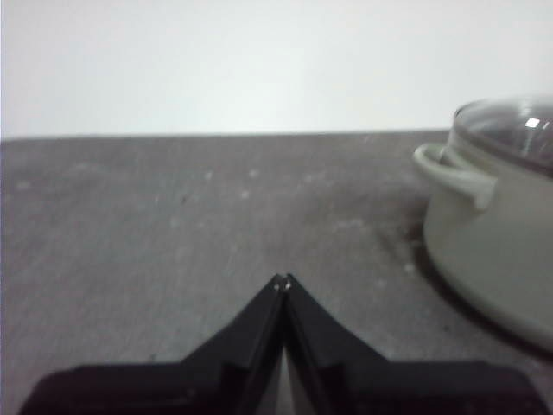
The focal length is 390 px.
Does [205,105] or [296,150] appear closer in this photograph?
[296,150]

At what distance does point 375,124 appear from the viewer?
0.78 m

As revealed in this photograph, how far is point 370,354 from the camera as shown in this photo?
0.269 ft

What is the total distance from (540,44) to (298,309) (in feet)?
2.92

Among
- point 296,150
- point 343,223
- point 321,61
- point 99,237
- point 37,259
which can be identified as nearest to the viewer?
point 37,259

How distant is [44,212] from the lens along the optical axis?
44.9 centimetres

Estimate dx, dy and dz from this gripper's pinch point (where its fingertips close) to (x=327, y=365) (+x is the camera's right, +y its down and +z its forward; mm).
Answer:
(8, 2, -59)

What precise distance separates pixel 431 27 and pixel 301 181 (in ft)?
1.36

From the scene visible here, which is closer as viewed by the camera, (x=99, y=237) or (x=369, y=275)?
(x=369, y=275)

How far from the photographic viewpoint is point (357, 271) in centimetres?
37.0

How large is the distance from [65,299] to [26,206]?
199mm

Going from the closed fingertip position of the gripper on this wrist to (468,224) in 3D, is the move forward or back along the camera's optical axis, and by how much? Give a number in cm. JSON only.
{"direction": "forward", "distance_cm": 15.5}

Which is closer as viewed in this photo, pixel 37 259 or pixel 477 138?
pixel 477 138

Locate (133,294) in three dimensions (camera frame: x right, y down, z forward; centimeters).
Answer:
(-12.6, 7.3, 33.1)

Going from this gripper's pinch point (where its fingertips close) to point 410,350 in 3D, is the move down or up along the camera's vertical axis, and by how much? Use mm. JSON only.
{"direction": "down", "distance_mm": 77}

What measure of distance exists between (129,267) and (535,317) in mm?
325

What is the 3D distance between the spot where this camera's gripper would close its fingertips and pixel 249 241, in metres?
0.28

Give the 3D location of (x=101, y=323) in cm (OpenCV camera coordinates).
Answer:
(-13.8, 8.8, 30.0)

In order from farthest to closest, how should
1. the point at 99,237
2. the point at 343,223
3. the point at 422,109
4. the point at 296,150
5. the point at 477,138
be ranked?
the point at 422,109
the point at 296,150
the point at 343,223
the point at 99,237
the point at 477,138

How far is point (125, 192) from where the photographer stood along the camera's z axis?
503mm

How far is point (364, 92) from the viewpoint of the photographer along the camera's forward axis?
752mm

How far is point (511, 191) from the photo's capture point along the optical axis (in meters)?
0.25

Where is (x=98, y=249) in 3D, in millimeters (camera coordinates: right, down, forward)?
(-181, 41, 386)

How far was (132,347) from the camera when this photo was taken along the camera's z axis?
282mm

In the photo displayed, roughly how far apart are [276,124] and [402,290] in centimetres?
48.8

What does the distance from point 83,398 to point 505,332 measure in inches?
12.91

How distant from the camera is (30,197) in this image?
481mm
